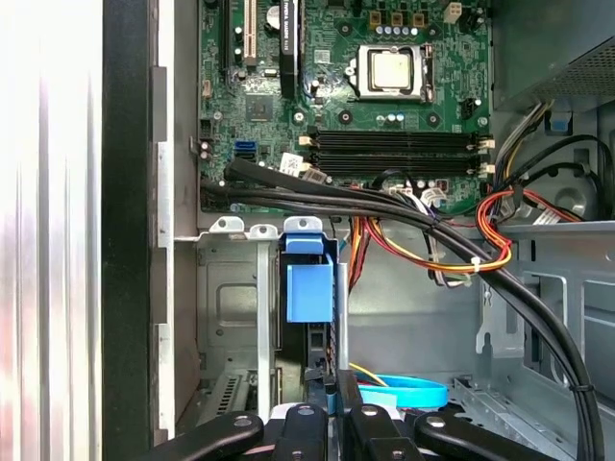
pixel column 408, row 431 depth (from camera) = 10.4 cm
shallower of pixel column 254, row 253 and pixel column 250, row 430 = Pixel column 250, row 430
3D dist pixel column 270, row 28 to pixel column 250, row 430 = 30.2 cm
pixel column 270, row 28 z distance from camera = 30.7 cm
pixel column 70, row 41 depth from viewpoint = 32.1 cm
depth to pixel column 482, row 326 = 27.9 cm
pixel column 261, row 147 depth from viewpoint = 31.1 cm
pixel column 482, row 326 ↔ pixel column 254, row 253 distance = 18.8 cm
